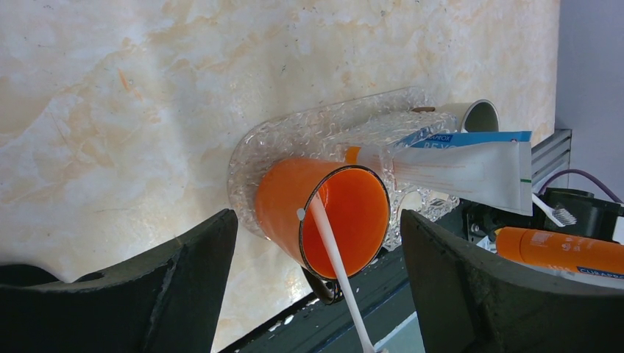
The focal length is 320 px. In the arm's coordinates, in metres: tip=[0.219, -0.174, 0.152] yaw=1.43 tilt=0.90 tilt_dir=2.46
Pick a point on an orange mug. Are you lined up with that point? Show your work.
Orange mug: at (347, 184)
Spot straight below the gripper: (225, 180)
Gap right in the picture ≈ 0.088 m
Gap up in the picture ≈ -0.004 m
Picture right, in the arm's axes = (cos(yaw), sin(yaw)) = (cos(1.43), sin(1.43)) = (0.140, 0.990)
Picture up, in the arm's axes = (-sin(yaw), cos(yaw)) = (-0.990, 0.140)
Move = gap right * picture right + gap up * picture up = 0.088 * (0.140, 0.990) + (-0.004) * (-0.990, 0.140) = (0.016, 0.087) m
Target = tip + move = (0.219, -0.174) + (0.016, 0.087) = (0.235, -0.087) m
Distance to move = sqrt(0.016^2 + 0.087^2) = 0.088 m
Lined up (within 0.02 m)? 0.088 >= 0.02, so no
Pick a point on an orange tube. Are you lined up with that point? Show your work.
Orange tube: at (560, 251)
Spot straight below the gripper: (225, 180)
Gap right in the picture ≈ 0.159 m
Gap up in the picture ≈ -0.036 m
Picture right, in the arm's axes = (cos(yaw), sin(yaw)) = (cos(1.43), sin(1.43)) = (0.140, 0.990)
Picture up, in the arm's axes = (-sin(yaw), cos(yaw)) = (-0.990, 0.140)
Move = gap right * picture right + gap up * picture up = 0.159 * (0.140, 0.990) + (-0.036) * (-0.990, 0.140) = (0.058, 0.152) m
Target = tip + move = (0.219, -0.174) + (0.058, 0.152) = (0.277, -0.022) m
Distance to move = sqrt(0.058^2 + 0.152^2) = 0.163 m
Lined up (within 0.02 m)? 0.163 >= 0.02, so no
